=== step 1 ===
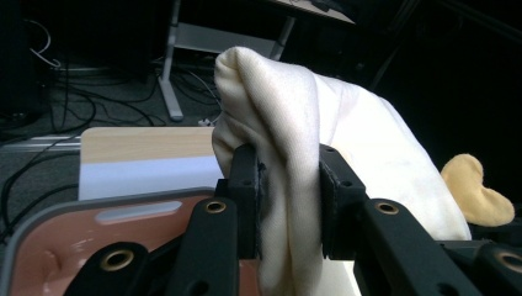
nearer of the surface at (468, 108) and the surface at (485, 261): the surface at (485, 261)
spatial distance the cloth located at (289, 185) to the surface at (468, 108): 4.9 feet
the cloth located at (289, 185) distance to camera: 0.3 feet
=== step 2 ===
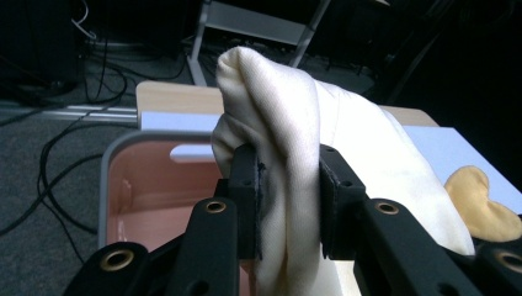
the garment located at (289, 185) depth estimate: 0.3 feet
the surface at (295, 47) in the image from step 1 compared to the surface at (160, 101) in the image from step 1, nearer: the surface at (160, 101) in the image from step 1
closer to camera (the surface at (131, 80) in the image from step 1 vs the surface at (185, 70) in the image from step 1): the surface at (131, 80) in the image from step 1
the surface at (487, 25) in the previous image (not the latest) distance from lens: 3.7 feet
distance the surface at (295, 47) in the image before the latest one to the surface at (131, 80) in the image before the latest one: 4.6 feet
